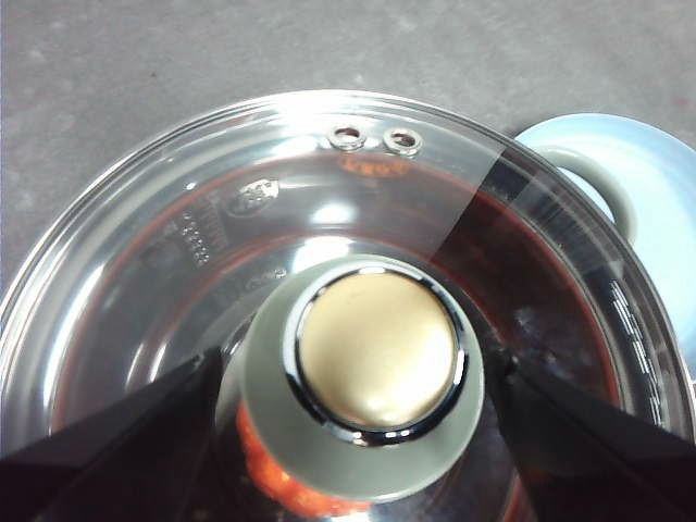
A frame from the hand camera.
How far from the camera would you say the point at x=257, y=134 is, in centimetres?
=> 20.6 cm.
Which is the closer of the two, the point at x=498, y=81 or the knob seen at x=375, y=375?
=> The knob seen at x=375, y=375.
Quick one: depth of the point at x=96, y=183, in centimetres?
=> 18.5 cm.
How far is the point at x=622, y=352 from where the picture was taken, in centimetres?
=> 19.6 cm.
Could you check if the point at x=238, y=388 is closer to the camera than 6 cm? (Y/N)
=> N.
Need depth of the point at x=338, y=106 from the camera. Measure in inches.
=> 8.3 in.
